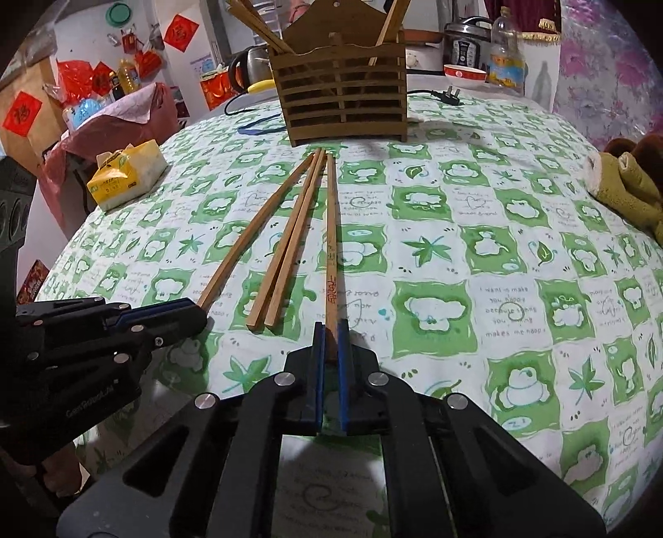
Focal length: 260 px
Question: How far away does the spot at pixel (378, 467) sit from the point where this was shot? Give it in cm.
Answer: 8.1 centimetres.

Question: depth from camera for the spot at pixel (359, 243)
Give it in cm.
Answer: 16.6 centimetres.

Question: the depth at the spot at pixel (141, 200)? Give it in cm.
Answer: 28.3 centimetres.

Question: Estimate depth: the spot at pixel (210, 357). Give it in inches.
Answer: 5.0 inches.

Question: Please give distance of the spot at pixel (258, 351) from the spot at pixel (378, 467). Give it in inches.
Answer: 3.3 inches.

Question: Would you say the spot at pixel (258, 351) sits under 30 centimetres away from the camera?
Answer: Yep.

